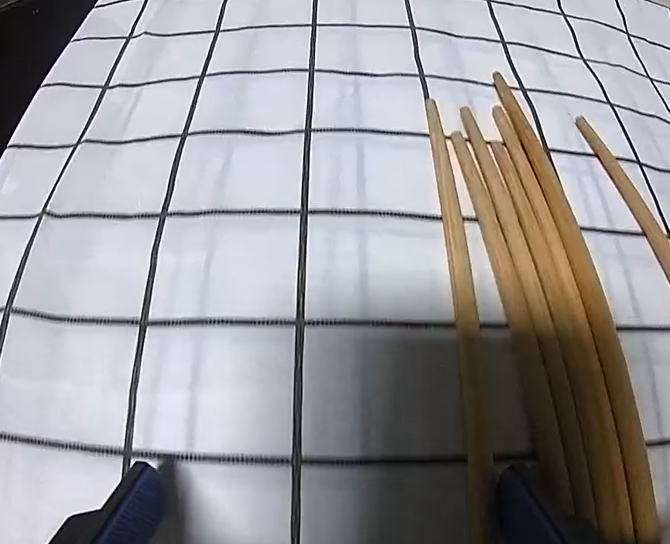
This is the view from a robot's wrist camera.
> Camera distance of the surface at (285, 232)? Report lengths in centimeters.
15.1 centimeters.
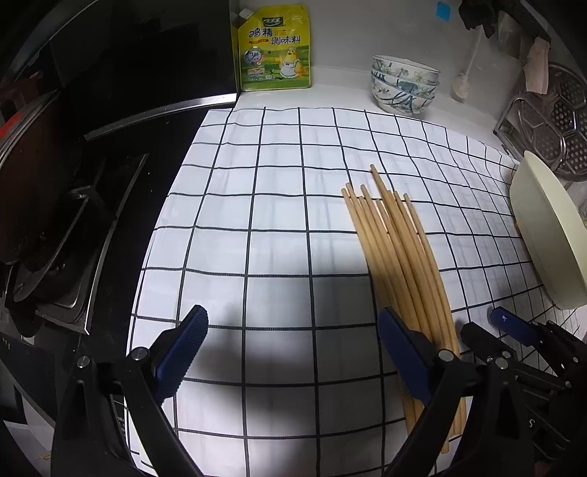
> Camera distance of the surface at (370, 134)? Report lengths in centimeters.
25.7 centimeters.
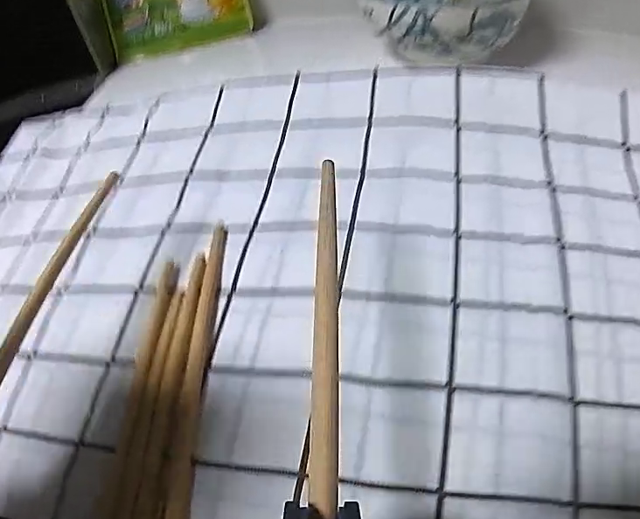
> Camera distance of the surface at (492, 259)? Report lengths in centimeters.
22.6 centimeters.
